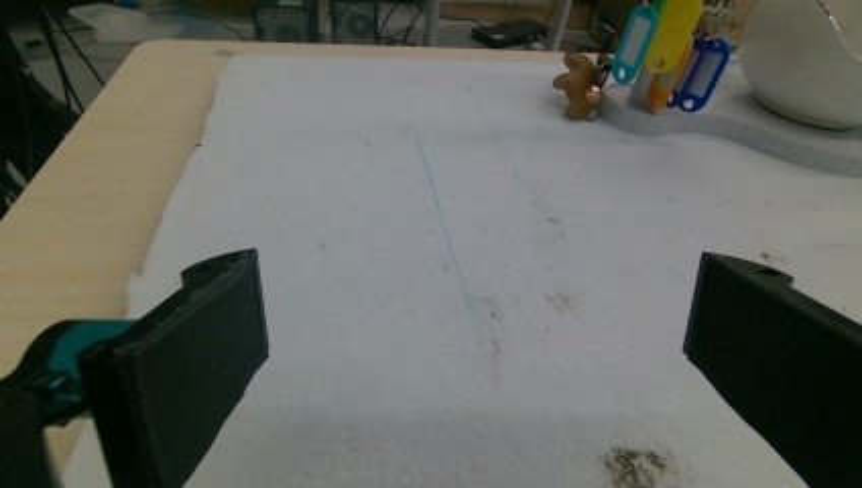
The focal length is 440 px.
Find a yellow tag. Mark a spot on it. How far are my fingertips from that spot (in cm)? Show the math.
Where the fingertips would meet: at (468, 273), depth ≈ 11.4 cm
Yellow tag: at (680, 21), depth ≈ 27.4 cm
Ahead = object depth − fingertip depth = 27.4 − 11.4 = 16.0 cm
Right of the fingertips ≈ 14.6 cm
Down from the fingertips ≈ -14.7 cm
Distance = √(ahead² + right² + down²) = √(16.0² + 14.6² + (-14.7)²) = 26.2 cm
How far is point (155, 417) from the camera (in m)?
0.06
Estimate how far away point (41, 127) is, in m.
0.80
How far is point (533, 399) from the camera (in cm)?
16.4
